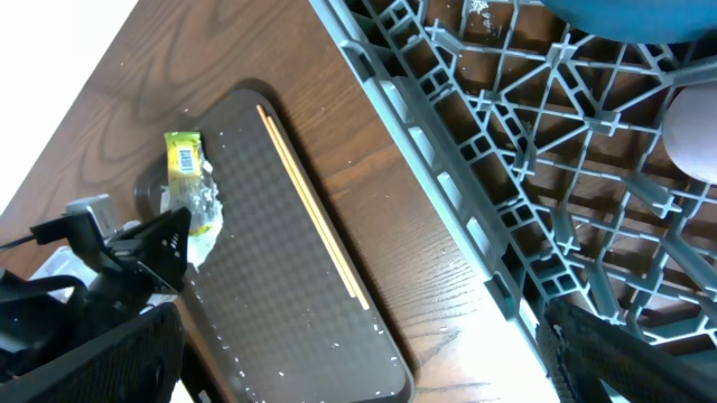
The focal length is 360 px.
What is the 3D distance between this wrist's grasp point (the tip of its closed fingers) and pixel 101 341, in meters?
0.056

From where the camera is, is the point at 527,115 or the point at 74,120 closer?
the point at 527,115

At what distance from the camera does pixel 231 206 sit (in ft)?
1.524

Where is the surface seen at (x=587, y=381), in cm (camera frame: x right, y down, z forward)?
(5.1, 4.0, 8.0)

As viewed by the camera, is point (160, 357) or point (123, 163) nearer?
point (160, 357)

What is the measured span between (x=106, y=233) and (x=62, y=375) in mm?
361

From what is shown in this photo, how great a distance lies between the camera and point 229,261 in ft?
1.607

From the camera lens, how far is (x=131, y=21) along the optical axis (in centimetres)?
47.2

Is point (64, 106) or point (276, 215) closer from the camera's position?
point (276, 215)

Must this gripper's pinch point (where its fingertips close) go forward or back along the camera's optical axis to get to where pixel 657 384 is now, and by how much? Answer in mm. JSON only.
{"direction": "back", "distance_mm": 34}

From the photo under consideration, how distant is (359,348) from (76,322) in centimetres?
28.7

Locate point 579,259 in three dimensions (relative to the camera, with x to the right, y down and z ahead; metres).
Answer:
(0.184, 0.049, 0.296)

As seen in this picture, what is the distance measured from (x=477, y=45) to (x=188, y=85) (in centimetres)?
34.8

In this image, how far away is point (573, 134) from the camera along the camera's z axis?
0.273 metres

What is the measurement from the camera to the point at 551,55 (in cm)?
26.4

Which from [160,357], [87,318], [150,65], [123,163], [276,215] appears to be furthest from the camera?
[123,163]

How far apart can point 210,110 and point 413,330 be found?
13.88 inches

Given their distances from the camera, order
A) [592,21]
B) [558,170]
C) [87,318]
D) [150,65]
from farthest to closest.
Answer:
[150,65] → [87,318] → [558,170] → [592,21]

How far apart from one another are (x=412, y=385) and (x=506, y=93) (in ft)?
1.048

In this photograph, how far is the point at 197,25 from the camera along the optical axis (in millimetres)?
425

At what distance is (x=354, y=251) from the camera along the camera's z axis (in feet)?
1.319

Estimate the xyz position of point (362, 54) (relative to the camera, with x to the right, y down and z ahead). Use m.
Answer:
(0.005, -0.105, 0.262)

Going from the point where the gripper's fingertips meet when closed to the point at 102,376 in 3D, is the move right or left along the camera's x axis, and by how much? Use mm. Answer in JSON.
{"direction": "left", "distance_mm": 46}

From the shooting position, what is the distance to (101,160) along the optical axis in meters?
0.569

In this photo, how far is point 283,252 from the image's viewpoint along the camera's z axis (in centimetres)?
44.3

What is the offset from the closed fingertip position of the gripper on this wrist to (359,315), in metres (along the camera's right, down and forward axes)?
(0.005, 0.097, 0.321)

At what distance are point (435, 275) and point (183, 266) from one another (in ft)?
0.940
